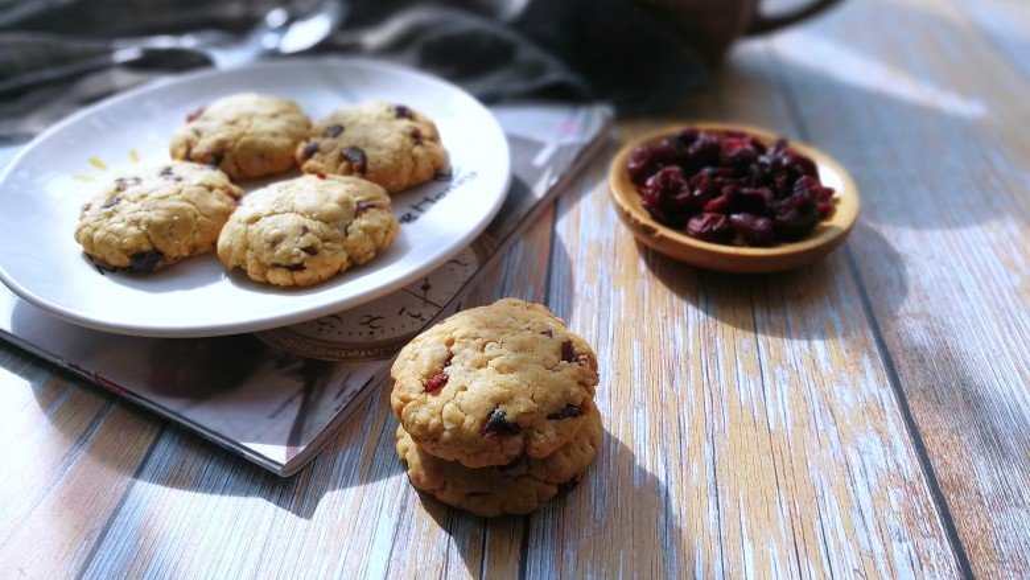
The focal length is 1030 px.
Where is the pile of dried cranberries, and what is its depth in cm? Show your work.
Pixel: (729, 186)
Edges: (626, 168), (832, 205)
Apparent span = √((832 − 626)² + (205 − 168)²) = 209 px
Physical span ≈ 7.6 cm
Depth = focal length × physical span / apparent span = 1030 × 7.6 / 209 = 37.5 cm
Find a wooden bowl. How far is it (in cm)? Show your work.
Pixel: (736, 253)
Edges: (612, 200), (855, 221)
Apparent span = √((855 − 612)² + (221 − 200)²) = 244 px
Physical span ≈ 8.6 cm
Depth = focal length × physical span / apparent span = 1030 × 8.6 / 244 = 36.3 cm
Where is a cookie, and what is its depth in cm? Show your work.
Pixel: (495, 383)
Edges: (390, 402), (596, 370)
Apparent span = √((596 − 390)² + (402 − 370)²) = 208 px
Physical span ≈ 5.8 cm
Depth = focal length × physical span / apparent span = 1030 × 5.8 / 208 = 28.7 cm
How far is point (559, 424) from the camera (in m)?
0.282
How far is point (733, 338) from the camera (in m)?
0.350
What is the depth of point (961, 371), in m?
0.339
